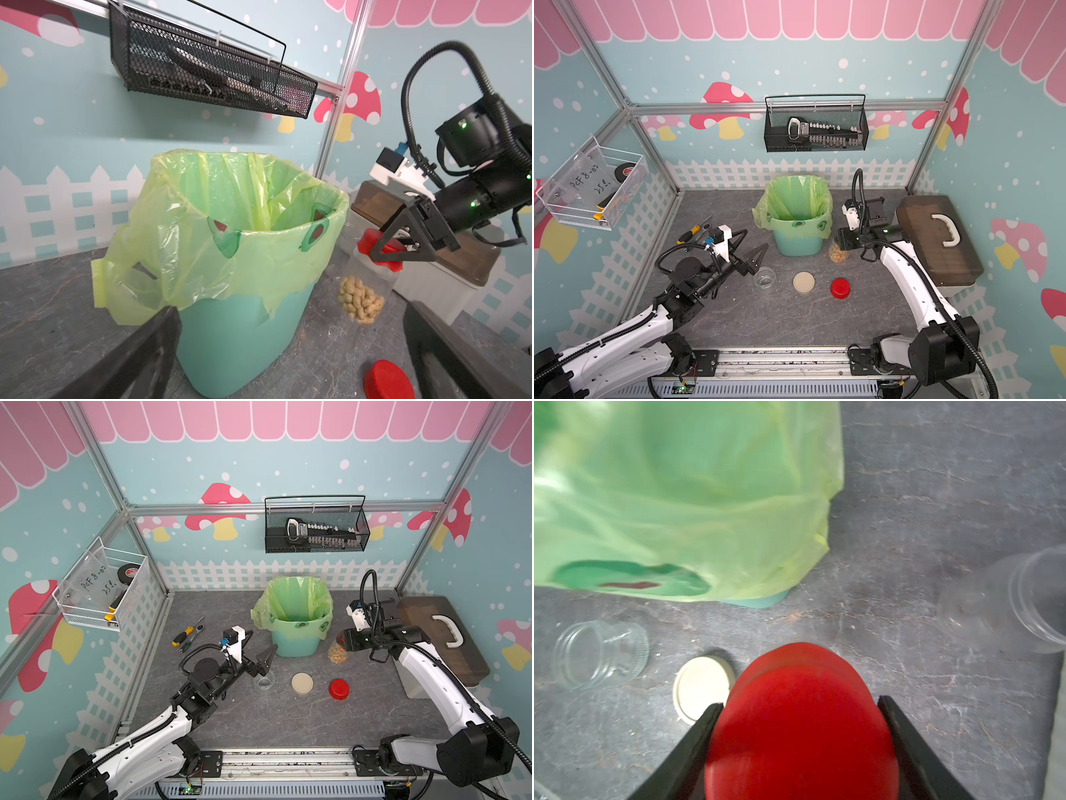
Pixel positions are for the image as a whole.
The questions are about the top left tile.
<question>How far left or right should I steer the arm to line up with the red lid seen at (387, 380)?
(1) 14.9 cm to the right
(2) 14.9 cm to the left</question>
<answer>(1)</answer>
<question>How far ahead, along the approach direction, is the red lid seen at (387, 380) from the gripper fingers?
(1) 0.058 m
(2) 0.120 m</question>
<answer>(2)</answer>
